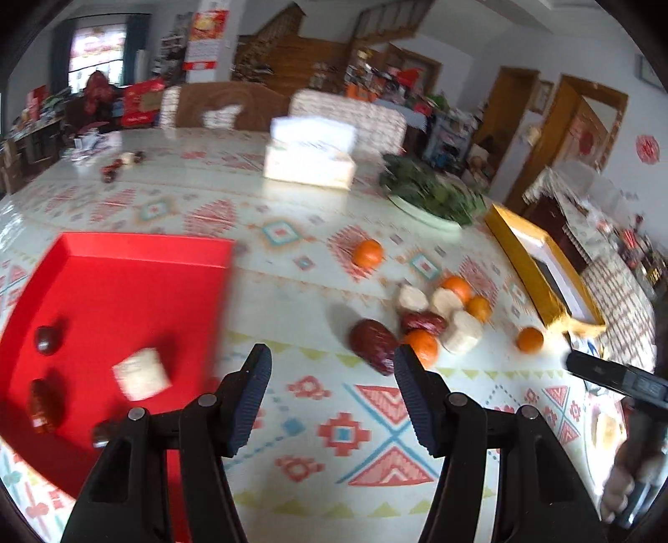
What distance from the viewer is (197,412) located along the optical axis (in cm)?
6.4

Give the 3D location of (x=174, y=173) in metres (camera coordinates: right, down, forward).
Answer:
(-0.273, -0.185, 0.351)

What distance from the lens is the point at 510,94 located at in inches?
83.60

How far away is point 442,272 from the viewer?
314 millimetres

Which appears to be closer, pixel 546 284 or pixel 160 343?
pixel 160 343

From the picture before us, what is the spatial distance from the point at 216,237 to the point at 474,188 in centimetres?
335.5

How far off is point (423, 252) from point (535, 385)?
0.761 feet

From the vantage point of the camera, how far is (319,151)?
367 millimetres

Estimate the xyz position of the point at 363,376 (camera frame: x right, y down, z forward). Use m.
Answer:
(0.024, 0.075, 0.193)

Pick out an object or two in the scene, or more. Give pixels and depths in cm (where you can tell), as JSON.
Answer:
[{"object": "red tray", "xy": [125, 267], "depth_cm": 19.9}, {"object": "big date", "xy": [373, 344], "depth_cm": 18.3}, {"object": "gold box", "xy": [538, 267]}, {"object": "pale chunk", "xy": [142, 374], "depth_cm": 12.2}, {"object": "tissue box", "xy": [311, 154], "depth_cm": 36.0}]

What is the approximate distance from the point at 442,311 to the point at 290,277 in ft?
0.50

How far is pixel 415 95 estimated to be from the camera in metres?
2.14

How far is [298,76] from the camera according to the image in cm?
275.1

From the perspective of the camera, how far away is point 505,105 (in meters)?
2.29

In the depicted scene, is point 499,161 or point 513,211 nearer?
point 513,211

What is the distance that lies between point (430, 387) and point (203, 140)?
652 millimetres

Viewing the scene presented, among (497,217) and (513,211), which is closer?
(497,217)

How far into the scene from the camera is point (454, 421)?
0.07m
